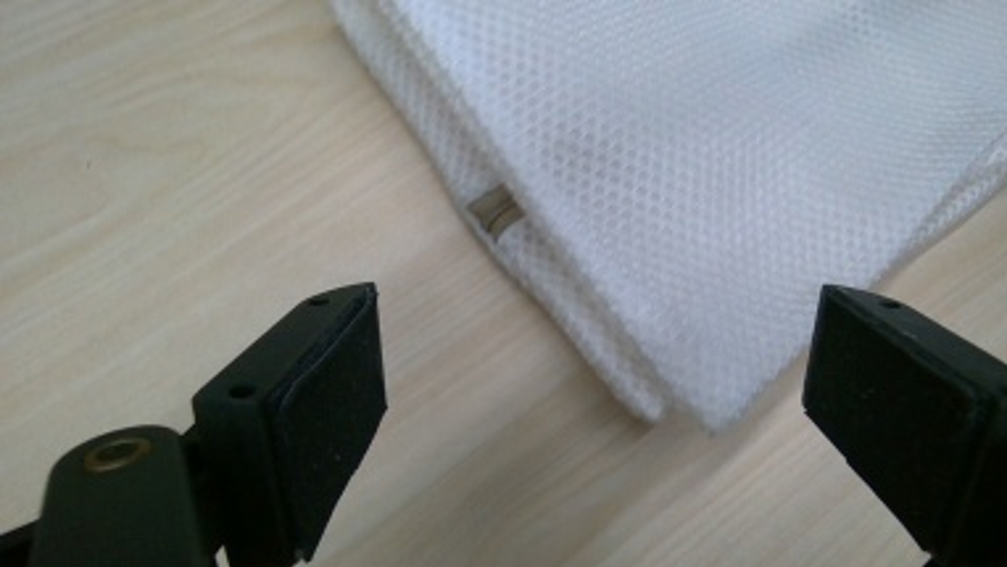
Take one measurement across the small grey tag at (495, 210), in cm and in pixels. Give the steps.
Physical size ~ 1.5 cm
Opposite edges: (479, 224), (513, 195)
Apparent size = sqrt((513 - 479)**2 + (224 - 195)**2) = 45 px
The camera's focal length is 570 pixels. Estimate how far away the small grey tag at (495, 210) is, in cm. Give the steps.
Distance = focal length * physical size / apparent size = 570 * 1.5 / 45 = 19.0 cm
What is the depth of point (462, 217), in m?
0.18
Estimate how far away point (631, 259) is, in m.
0.18
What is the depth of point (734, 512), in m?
0.17
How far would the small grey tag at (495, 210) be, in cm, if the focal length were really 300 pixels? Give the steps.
Distance = focal length * physical size / apparent size = 300 * 1.5 / 45 = 10.0 cm
